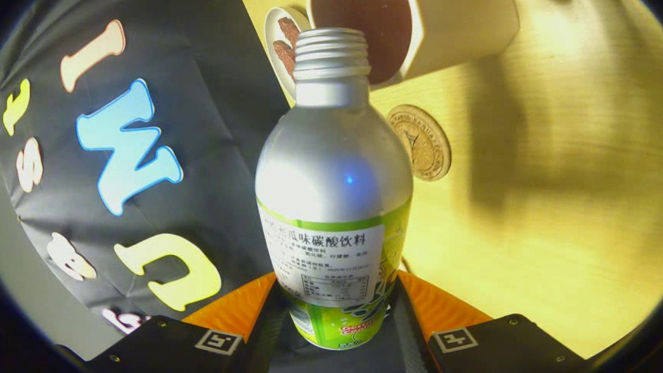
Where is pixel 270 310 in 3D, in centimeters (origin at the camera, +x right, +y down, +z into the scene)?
(-3.0, 7.0, 10.7)

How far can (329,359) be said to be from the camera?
737mm

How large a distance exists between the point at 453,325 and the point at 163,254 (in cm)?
78.1

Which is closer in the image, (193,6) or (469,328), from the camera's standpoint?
(469,328)

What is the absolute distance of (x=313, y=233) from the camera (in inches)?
3.23

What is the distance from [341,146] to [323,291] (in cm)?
6.8

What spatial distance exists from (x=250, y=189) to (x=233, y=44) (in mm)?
470

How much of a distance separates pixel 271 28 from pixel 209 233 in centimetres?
60.4

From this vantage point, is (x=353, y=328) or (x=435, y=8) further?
(x=353, y=328)

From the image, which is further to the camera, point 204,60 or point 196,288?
point 196,288

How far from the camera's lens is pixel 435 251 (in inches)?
14.78

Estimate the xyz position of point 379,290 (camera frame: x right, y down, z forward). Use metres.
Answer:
(0.022, 0.055, 0.106)

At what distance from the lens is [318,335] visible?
0.399 feet

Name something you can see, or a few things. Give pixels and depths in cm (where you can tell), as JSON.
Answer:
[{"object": "small dish", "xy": [282, 45], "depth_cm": 38.9}, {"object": "wooden table", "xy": [570, 196]}, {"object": "bottle", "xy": [336, 196], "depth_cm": 7.7}, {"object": "cup", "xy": [408, 15]}, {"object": "round coaster", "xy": [421, 141], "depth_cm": 26.3}]

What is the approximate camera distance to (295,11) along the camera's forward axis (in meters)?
0.28

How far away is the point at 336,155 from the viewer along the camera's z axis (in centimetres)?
7.7

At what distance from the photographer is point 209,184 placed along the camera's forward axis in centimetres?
62.0

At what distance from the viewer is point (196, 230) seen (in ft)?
2.07
